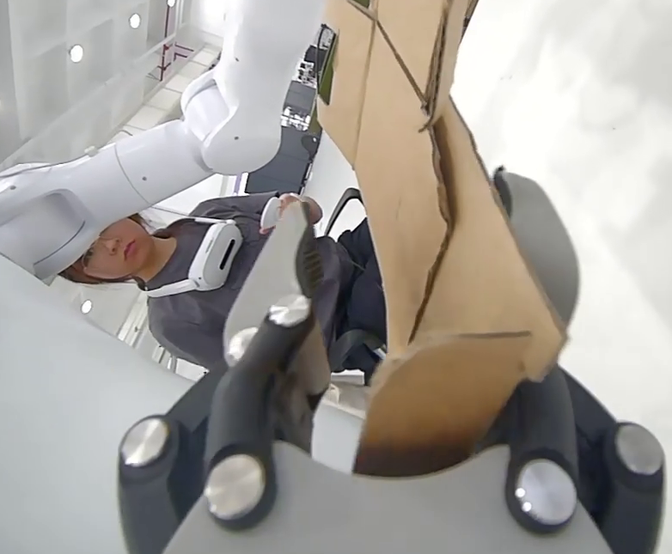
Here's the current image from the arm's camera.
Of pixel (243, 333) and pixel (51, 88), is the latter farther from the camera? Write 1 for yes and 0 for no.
1
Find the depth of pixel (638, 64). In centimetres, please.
The camera is 24.7 cm from pixel (638, 64).
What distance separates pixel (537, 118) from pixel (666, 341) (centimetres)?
About 24.8 cm.
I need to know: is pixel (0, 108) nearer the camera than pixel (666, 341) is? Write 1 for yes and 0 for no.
0
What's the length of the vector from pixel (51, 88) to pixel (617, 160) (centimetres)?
Roughly 639.2 cm in a straight line.
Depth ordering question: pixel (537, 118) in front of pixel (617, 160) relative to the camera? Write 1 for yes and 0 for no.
0
